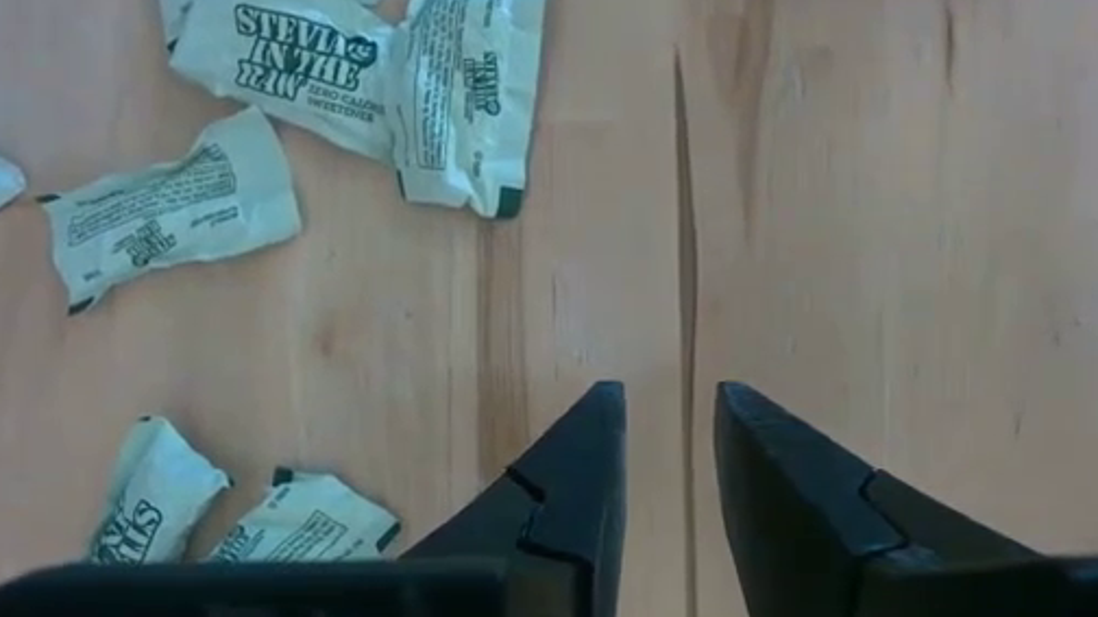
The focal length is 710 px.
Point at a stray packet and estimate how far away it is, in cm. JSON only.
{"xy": [201, 208], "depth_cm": 15.4}
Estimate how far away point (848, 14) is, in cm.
14.6
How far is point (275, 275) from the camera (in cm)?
15.8
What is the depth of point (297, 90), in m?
0.151
